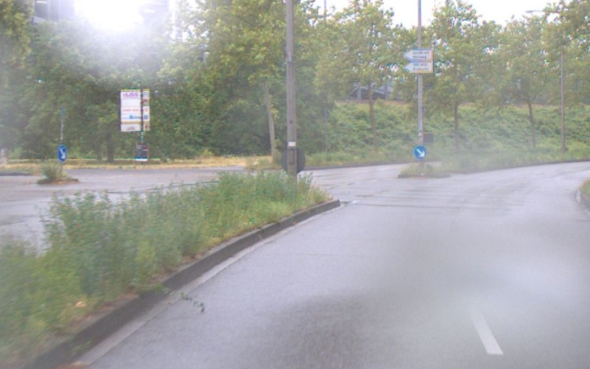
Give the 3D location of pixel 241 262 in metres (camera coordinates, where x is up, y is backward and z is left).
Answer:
(-0.95, -15.10, 0.68)

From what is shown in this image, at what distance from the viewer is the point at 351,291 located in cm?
1245

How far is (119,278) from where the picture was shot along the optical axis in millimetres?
10453

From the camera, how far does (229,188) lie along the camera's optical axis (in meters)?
18.8

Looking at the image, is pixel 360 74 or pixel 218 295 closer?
pixel 218 295

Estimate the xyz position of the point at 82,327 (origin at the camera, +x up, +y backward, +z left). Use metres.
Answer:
(-1.02, -8.87, 1.59)

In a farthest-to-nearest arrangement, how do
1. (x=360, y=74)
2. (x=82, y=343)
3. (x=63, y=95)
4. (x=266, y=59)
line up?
(x=360, y=74) → (x=63, y=95) → (x=266, y=59) → (x=82, y=343)

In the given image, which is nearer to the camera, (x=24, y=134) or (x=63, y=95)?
(x=63, y=95)

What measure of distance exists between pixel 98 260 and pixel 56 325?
79.0 inches

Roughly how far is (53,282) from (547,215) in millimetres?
18568

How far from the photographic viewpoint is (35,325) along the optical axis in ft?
25.4

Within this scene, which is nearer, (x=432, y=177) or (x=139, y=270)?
(x=139, y=270)

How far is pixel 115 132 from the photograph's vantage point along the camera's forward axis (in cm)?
6574

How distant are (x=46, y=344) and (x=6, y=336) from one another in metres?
0.31

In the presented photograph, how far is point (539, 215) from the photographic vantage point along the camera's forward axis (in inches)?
1043

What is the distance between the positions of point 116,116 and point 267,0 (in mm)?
12119

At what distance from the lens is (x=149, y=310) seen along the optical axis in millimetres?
10603

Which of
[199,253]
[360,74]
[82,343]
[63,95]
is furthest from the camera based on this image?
[360,74]

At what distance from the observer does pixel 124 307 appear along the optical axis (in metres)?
10.0

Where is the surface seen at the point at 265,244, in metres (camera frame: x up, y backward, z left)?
(-0.87, -17.88, 0.44)

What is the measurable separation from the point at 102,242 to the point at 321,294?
9.13 feet

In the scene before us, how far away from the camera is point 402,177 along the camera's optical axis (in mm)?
48955

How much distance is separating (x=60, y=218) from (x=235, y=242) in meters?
4.20
